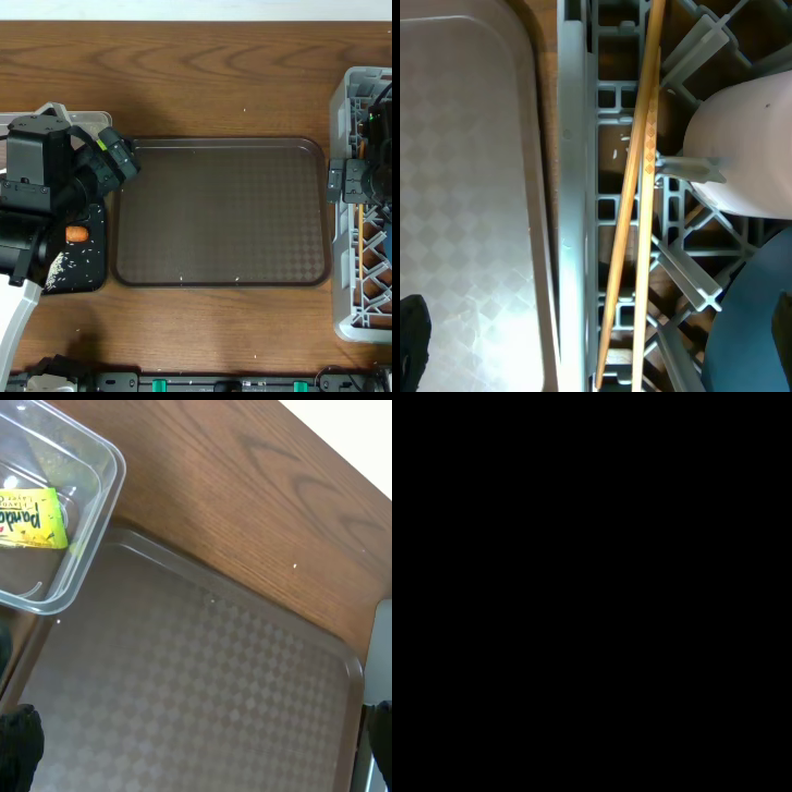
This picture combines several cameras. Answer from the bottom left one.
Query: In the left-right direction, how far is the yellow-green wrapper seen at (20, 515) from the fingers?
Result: Left 15.4 centimeters.
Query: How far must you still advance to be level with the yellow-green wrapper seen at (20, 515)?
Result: 22.6 centimeters.
